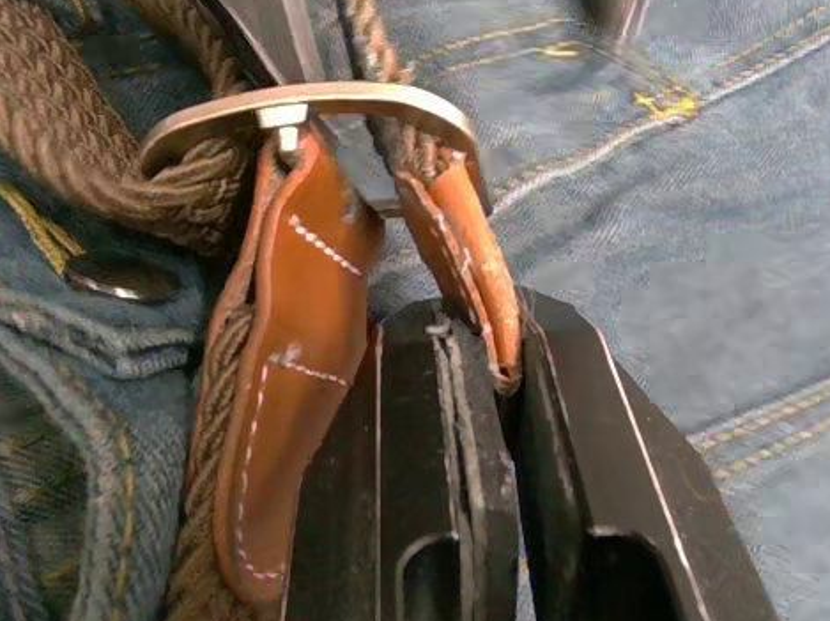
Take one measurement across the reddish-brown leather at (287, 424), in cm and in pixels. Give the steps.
Actual size ≈ 5.7 cm
Edge pixels: (261, 600), (328, 152)
Apparent size = √((328 − 261)² + (600 − 152)²) = 453 px
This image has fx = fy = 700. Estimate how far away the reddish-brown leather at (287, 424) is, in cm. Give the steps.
Distance = focal length × actual size ÷ apparent size = 700 × 5.7 ÷ 453 = 8.8 cm
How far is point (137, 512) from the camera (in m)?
0.077
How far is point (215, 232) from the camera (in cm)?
9.8
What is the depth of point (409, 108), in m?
0.090
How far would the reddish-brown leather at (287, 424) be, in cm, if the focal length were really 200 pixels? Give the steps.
Distance = focal length × actual size ÷ apparent size = 200 × 5.7 ÷ 453 = 2.5 cm
